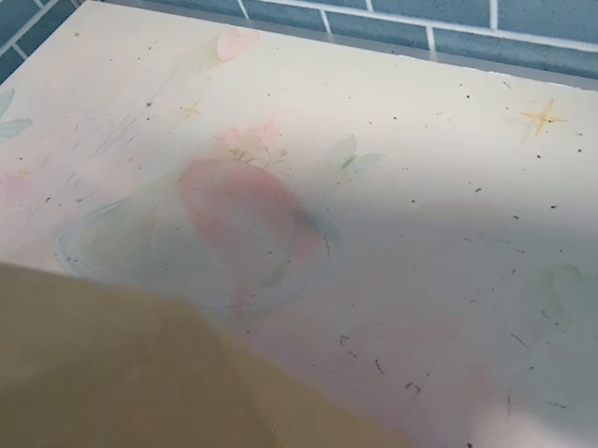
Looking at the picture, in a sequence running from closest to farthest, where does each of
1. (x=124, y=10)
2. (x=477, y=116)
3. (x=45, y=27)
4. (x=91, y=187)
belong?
(x=477, y=116), (x=91, y=187), (x=124, y=10), (x=45, y=27)

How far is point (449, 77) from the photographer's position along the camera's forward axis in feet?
1.342

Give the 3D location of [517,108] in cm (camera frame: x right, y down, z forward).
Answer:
(17.0, -8.2, 36.5)

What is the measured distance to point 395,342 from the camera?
0.295m

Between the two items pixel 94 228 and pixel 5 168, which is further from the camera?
pixel 5 168

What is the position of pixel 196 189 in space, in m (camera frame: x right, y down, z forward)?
(-0.088, -0.026, 0.444)

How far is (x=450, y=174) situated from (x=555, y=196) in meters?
0.074

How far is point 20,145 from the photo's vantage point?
0.593 meters

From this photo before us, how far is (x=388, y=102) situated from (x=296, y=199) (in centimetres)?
11.3

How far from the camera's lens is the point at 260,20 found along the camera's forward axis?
606 mm

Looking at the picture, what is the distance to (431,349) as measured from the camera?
0.284 metres

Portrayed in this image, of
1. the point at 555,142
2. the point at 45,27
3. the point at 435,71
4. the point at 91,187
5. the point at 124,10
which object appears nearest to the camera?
the point at 555,142

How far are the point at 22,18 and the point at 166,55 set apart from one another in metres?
0.297

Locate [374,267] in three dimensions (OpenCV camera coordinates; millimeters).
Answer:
(55, 30, 333)

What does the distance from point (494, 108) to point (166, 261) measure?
0.942ft

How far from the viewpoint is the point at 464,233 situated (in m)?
0.321

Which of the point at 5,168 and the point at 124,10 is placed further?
the point at 124,10

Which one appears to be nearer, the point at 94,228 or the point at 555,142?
the point at 555,142

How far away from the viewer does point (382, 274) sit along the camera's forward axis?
1.072 ft

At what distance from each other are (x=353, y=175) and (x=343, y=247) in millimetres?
64

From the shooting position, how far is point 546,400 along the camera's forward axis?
0.799 feet

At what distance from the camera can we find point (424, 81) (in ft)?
1.370

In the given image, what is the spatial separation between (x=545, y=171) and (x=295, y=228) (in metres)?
0.186
